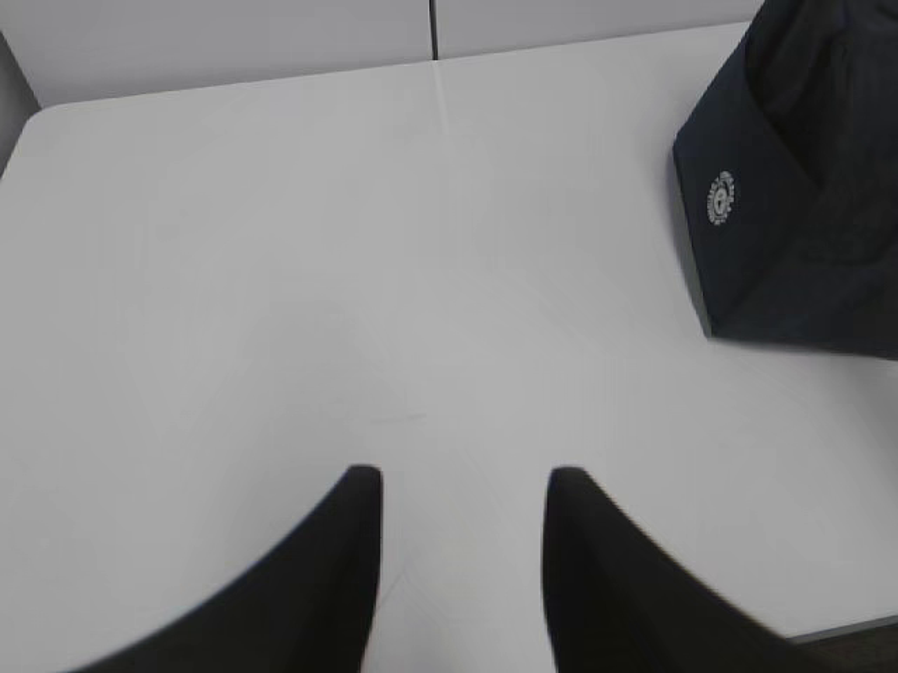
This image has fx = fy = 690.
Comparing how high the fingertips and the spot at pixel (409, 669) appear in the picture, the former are higher.
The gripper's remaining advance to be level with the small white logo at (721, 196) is 327 millimeters.
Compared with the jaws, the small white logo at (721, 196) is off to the right.
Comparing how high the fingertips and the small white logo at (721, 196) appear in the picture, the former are lower.
